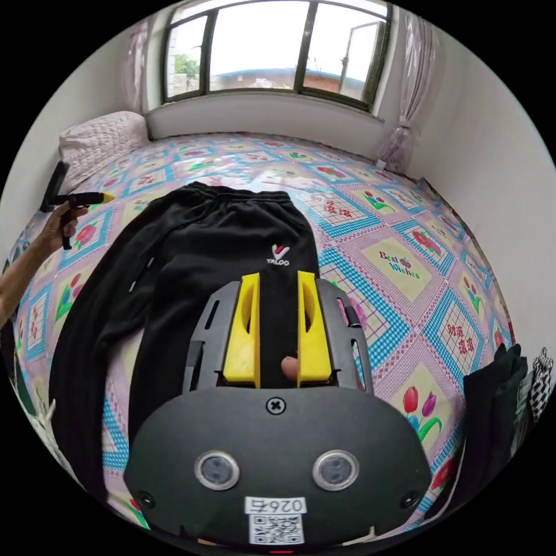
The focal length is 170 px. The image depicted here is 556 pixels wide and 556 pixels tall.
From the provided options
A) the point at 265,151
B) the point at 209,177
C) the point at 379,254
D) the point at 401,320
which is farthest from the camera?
the point at 265,151

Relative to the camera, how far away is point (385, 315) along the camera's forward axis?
26.3 centimetres

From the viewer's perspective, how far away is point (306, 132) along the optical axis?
39.66 inches

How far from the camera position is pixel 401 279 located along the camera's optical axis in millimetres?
320

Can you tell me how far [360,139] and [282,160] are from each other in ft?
2.780

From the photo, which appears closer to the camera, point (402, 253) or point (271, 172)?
point (402, 253)

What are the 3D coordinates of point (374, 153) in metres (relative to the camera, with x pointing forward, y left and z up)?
(0.980, -0.766, 1.000)

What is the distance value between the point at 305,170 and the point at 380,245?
1.522 ft

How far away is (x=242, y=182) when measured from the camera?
0.493 m

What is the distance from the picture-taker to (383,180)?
0.761 m

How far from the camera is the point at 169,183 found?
0.479 m

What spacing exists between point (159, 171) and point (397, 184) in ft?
4.341

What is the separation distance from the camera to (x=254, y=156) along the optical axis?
0.676m

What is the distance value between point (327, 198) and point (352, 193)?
5.89 inches

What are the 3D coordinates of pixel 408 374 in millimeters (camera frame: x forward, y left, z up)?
(199, -219, -162)

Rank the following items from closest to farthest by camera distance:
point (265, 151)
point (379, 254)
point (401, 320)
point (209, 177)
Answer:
point (401, 320) < point (379, 254) < point (209, 177) < point (265, 151)

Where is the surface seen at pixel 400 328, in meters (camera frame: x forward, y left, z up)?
(0.249, -0.226, -0.092)

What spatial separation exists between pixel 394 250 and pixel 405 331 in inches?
9.15

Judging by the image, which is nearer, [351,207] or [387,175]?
[351,207]

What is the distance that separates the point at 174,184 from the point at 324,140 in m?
1.184

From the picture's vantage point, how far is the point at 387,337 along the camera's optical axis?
9.39 inches

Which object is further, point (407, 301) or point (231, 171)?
point (231, 171)

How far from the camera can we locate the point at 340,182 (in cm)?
59.1
